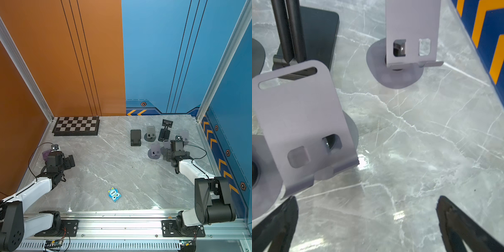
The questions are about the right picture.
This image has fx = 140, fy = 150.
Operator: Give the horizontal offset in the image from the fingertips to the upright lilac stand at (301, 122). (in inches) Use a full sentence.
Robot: The side-to-side move that centers the gripper on the upright lilac stand at (301, 122) is 2.0 in to the left.
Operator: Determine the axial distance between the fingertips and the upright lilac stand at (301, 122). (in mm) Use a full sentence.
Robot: The upright lilac stand at (301, 122) lies ahead of the gripper tips, along the gripper axis, by 34 mm.
